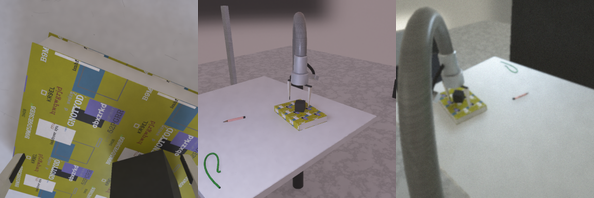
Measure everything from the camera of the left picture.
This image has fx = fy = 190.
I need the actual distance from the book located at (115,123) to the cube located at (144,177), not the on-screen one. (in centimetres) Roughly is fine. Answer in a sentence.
As the crow flies, the book located at (115,123) to the cube located at (144,177) is 4cm.

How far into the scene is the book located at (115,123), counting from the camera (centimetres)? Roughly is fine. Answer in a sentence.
Measured from the camera, the book located at (115,123) is 14cm away.

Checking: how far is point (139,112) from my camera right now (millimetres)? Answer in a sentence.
From where the picture was taken, point (139,112) is about 128mm away.

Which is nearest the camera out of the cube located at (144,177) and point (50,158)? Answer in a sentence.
For the cube located at (144,177) versus point (50,158), closer to the camera is the cube located at (144,177).

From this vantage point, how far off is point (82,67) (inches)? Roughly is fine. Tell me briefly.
From the viewpoint of this photo, point (82,67) is 5in away.

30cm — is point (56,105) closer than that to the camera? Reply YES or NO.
YES

